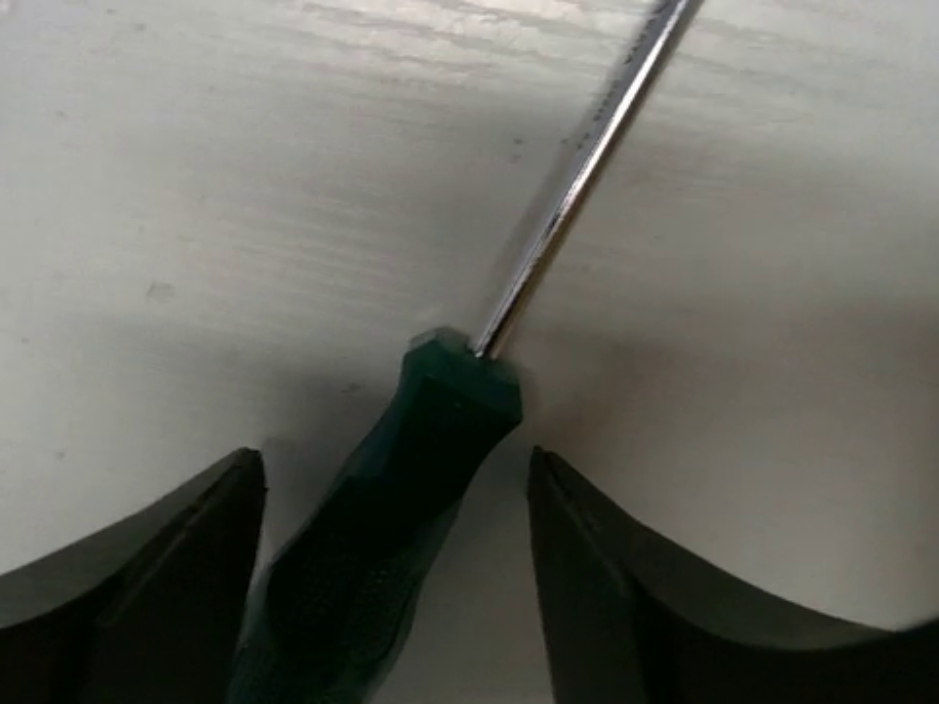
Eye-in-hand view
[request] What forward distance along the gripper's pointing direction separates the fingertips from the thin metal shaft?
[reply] 24 mm.
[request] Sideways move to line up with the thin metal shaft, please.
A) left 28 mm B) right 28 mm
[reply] B)
